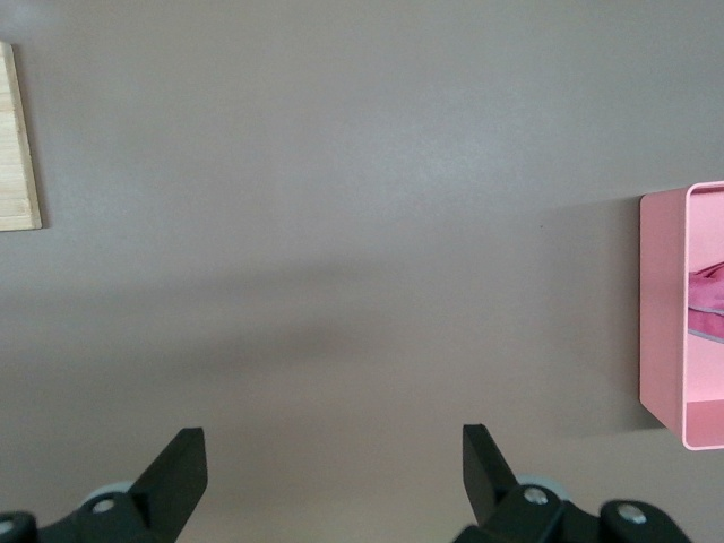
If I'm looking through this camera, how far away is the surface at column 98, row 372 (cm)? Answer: 63.4 centimetres
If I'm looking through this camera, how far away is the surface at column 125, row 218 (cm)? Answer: 60.0 centimetres
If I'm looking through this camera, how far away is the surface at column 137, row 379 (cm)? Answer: 63.5 centimetres
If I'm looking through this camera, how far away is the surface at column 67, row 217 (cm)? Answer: 60.1 centimetres
